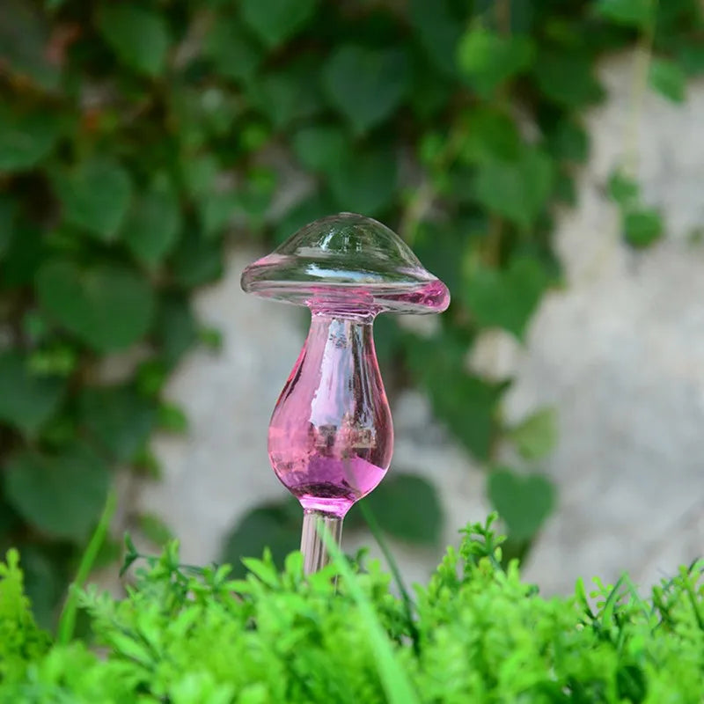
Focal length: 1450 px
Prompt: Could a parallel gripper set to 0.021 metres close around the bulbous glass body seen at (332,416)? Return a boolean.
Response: false

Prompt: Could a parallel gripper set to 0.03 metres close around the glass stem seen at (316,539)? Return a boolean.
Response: true

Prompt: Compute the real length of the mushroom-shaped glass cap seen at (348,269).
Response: approx. 0.067 metres

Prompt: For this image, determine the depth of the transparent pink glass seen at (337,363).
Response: approx. 0.499 metres

